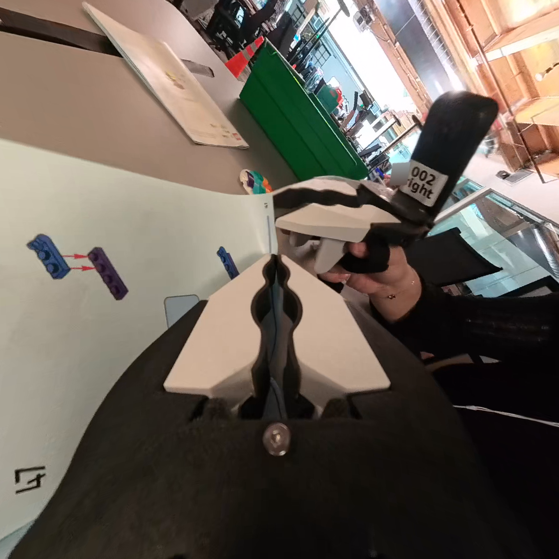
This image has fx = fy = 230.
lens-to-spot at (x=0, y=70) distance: 14.3 cm.
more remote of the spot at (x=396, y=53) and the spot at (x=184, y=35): The spot at (x=396, y=53).
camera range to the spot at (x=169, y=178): 20.4 cm.
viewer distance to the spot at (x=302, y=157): 46.2 cm.
